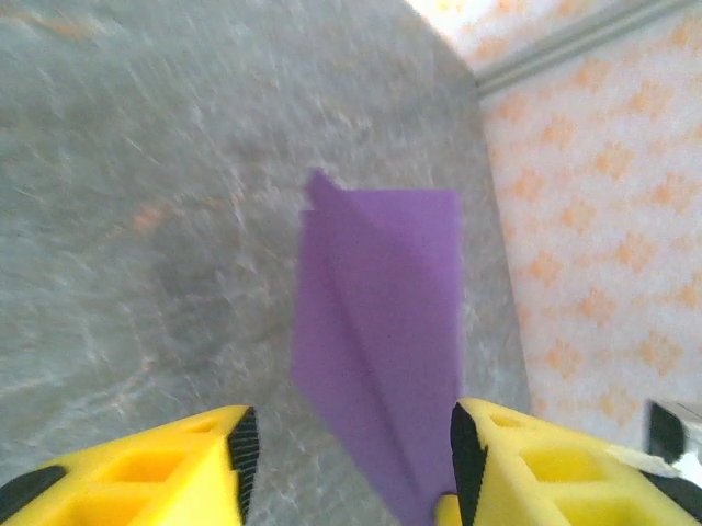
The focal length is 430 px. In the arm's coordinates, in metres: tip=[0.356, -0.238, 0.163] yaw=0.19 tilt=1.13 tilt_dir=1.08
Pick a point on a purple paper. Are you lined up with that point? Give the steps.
Purple paper: pixel (376, 364)
Spot straight below the gripper: (73, 419)
Gap right in the picture ≈ 0.093 m
Gap up in the picture ≈ 0.024 m
Picture right, in the arm's axes = (cos(yaw), sin(yaw)) = (cos(0.19), sin(0.19)) = (0.982, 0.189)
Picture up, in the arm's axes = (-sin(yaw), cos(yaw)) = (-0.189, 0.982)
Move = gap right × picture right + gap up × picture up = 0.093 × (0.982, 0.189) + 0.024 × (-0.189, 0.982) = (0.087, 0.041) m
Goal = tip + move = (0.356, -0.238) + (0.087, 0.041) = (0.443, -0.197) m
Distance to move = √(0.087² + 0.041²) = 0.096 m
Lined up (within 0.02 m)? 0.096 ≥ 0.02, so no
